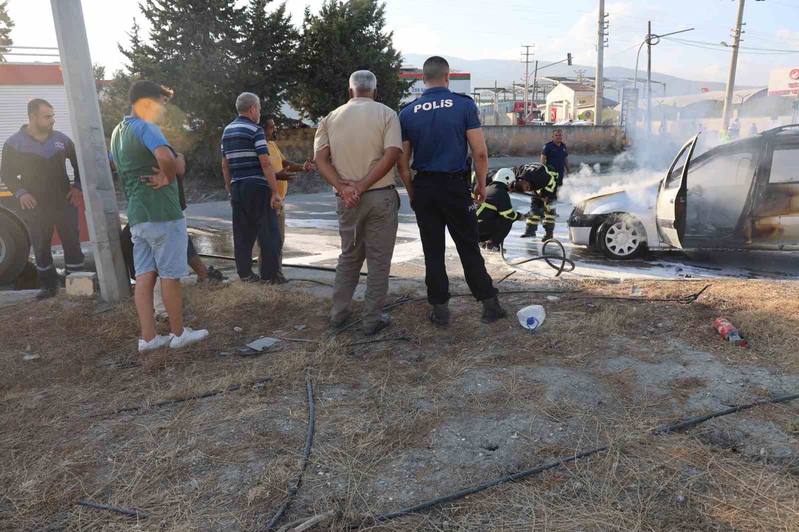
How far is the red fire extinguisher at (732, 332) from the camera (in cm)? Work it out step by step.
Edge pixels: (716, 318), (744, 346)
Actual span ≈ 27.9 cm
Span in the image = √((744 − 716)² + (346 − 318)²) = 40 px
Focal length ≈ 540 px
Distance = focal length × actual span ÷ span in the image = 540 × 27.9 ÷ 40 = 376.6 cm
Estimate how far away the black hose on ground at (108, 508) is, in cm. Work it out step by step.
Edge pixels: (74, 503), (149, 516)
Actual span ≈ 30.6 cm
Span in the image = √((149 − 74)² + (516 − 503)²) = 76 px
Distance = focal length × actual span ÷ span in the image = 540 × 30.6 ÷ 76 = 217.4 cm
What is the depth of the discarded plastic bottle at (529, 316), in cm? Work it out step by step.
Edge pixels: (516, 316), (546, 316)
Actual span ≈ 22.5 cm
Span in the image = 546 − 516 = 30 px
Distance = focal length × actual span ÷ span in the image = 540 × 22.5 ÷ 30 = 405.0 cm
